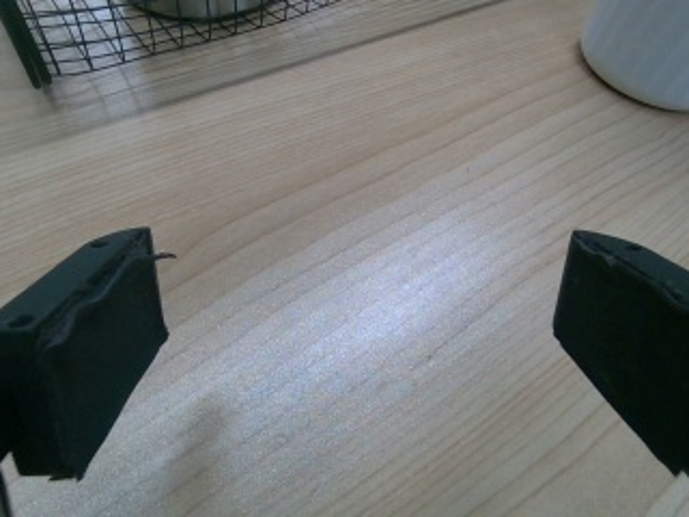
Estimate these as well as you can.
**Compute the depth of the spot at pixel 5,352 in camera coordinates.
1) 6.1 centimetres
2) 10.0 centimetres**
1)

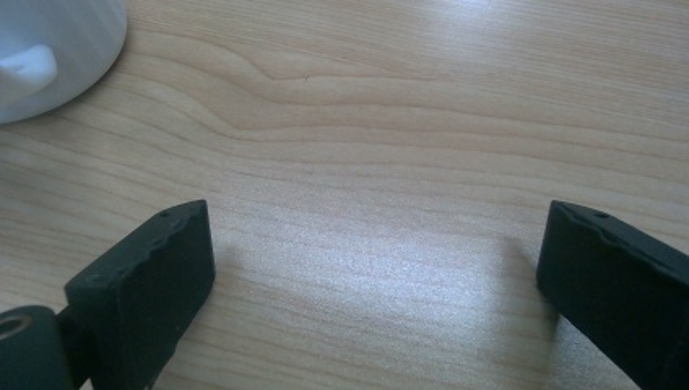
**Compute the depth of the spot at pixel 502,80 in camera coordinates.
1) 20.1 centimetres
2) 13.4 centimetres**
2)

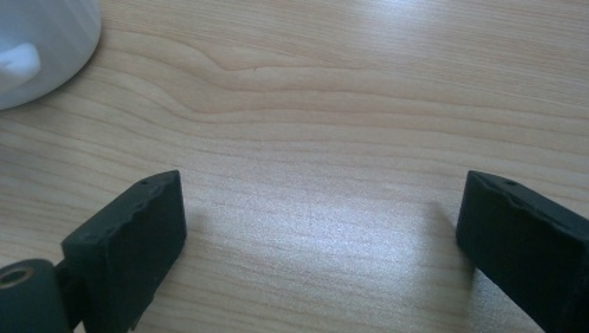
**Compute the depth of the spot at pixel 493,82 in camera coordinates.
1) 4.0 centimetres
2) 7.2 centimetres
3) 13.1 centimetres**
3)

